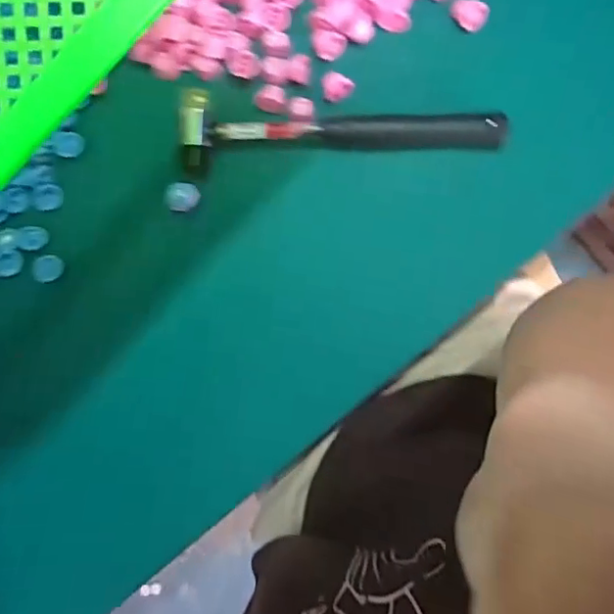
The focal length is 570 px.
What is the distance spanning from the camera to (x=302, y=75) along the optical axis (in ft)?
1.369

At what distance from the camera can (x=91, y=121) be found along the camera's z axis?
423mm

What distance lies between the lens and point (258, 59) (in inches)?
16.03

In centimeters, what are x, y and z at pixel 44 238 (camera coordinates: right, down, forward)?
(-20.2, -5.6, 43.0)

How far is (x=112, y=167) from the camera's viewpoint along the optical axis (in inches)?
16.85

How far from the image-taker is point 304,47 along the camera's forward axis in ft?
1.364

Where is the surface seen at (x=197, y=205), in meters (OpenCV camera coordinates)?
(-0.084, -0.081, 0.427)

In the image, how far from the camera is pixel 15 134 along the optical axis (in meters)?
0.189

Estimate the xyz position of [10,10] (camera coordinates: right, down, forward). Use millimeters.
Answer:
(-138, -139, 245)

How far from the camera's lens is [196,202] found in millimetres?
414

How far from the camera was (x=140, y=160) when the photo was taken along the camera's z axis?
16.87 inches

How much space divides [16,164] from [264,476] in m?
0.347

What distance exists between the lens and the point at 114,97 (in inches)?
16.53
